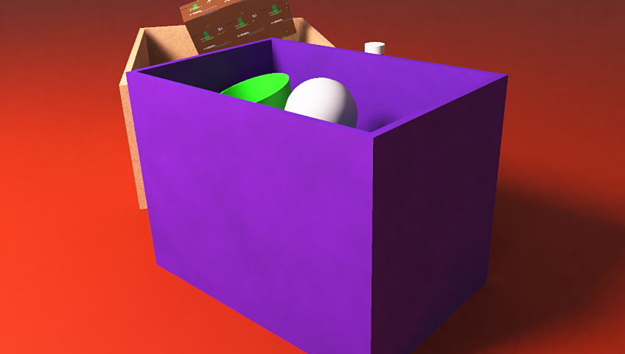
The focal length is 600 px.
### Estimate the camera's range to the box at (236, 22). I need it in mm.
It's roughly 980 millimeters from the lens.

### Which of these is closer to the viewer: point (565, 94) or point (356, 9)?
Point (565, 94) is the nearer one.

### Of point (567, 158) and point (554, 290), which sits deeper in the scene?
The more distant is point (567, 158).

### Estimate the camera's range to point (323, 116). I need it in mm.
About 545 millimeters from the camera.

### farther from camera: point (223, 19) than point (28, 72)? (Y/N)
N

